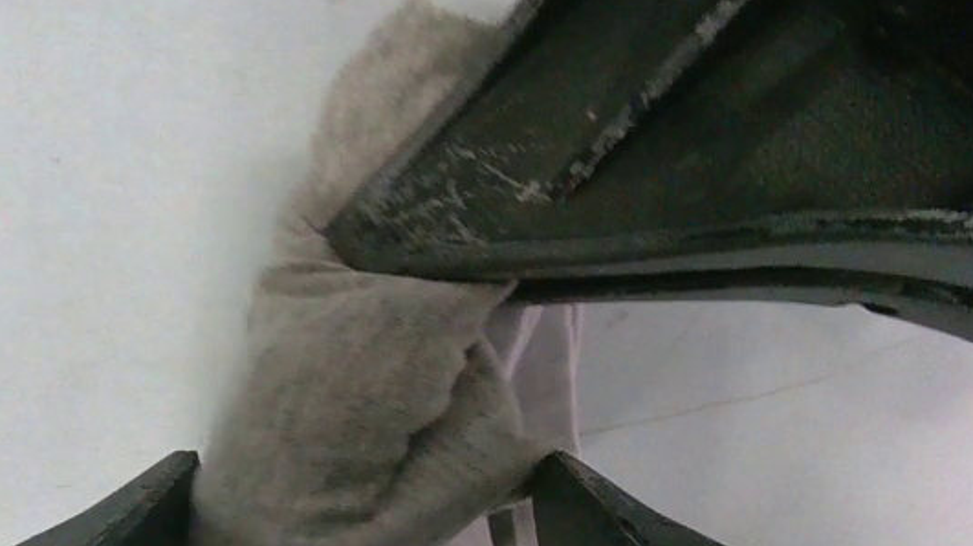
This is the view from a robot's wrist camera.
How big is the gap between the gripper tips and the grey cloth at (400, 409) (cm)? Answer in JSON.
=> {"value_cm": 3.4}
